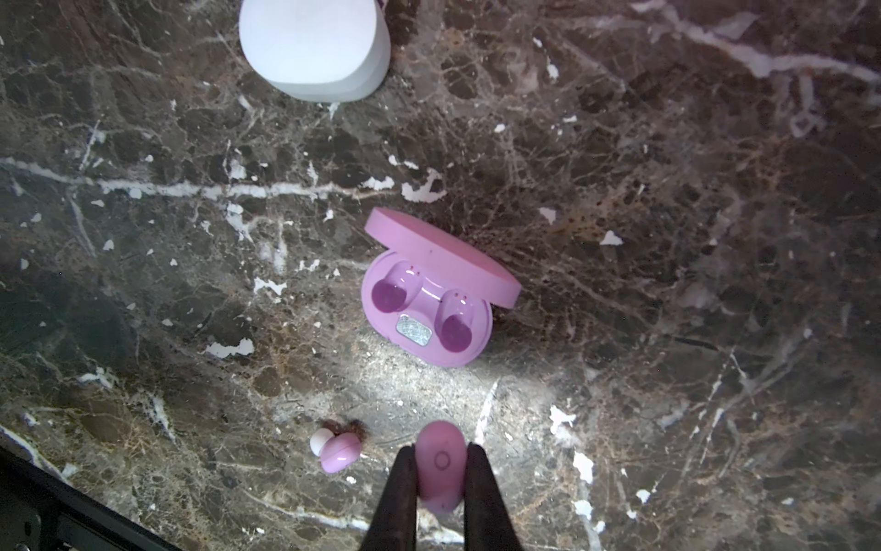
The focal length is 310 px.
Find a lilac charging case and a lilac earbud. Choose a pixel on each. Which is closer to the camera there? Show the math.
Lilac charging case: at (432, 285), depth ≈ 13.1 cm
Lilac earbud: at (442, 452), depth ≈ 8.3 cm
Compare the depths: 8.3 < 13.1
Closer: lilac earbud
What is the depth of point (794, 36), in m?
0.113
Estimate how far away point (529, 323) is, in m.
0.143
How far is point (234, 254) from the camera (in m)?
0.166
